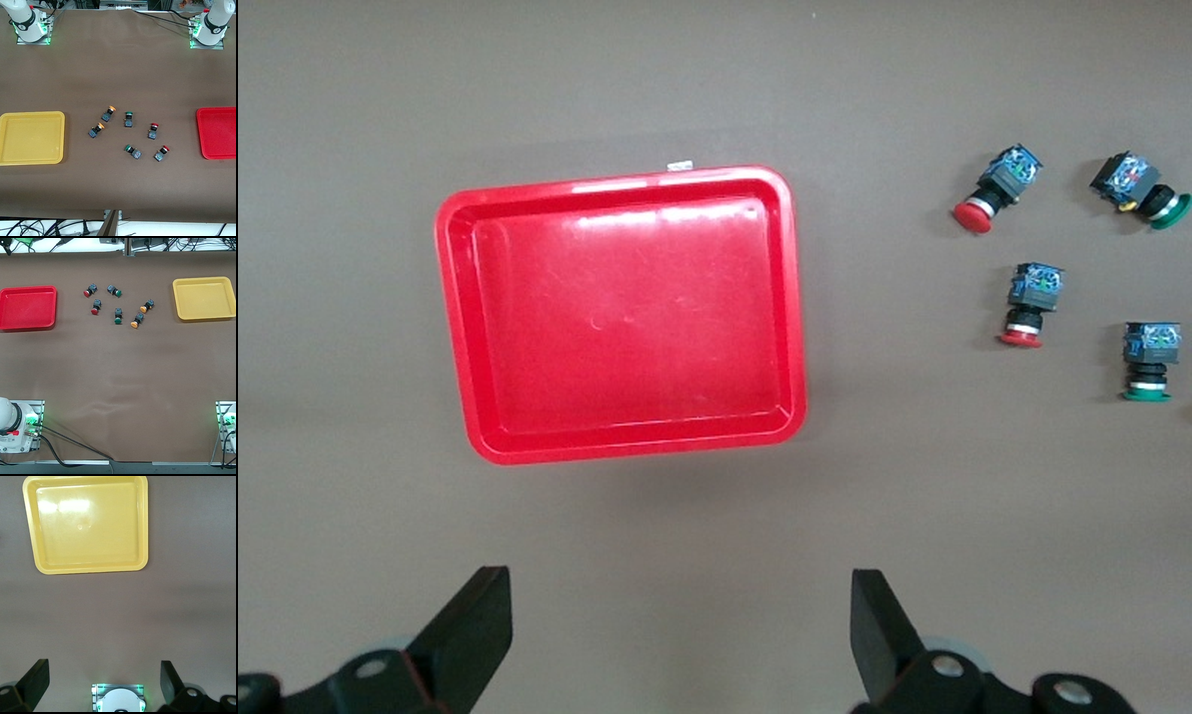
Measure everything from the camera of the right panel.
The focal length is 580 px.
To center the red tray near (618, 180) on the gripper's axis, what sideways and vertical motion is required? A rough figure will do.
Answer: left 3 inches, up 8 inches
How far must you still advance to be level with the red tray near (618, 180)? A rough figure will do.
Answer: approximately 15 inches
